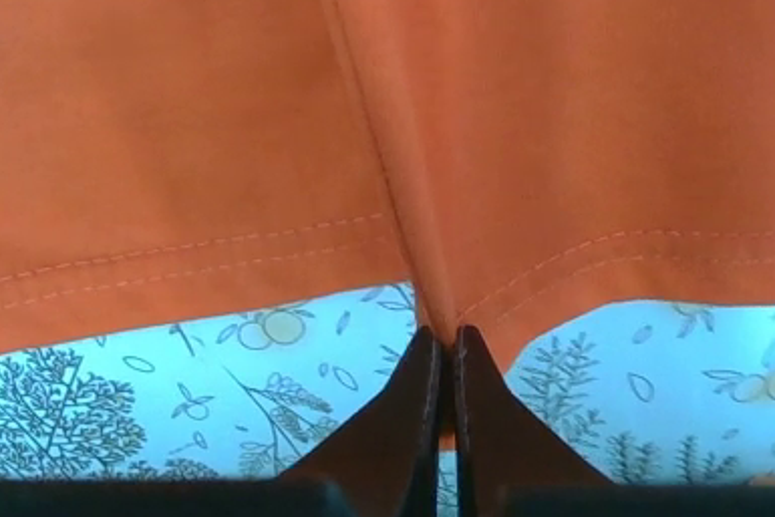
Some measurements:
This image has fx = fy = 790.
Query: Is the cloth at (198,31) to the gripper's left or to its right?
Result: left
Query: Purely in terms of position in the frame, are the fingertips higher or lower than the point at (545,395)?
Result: higher
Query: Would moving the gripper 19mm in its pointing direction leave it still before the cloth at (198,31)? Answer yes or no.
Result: yes
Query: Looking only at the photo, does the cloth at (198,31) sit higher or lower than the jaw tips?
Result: higher
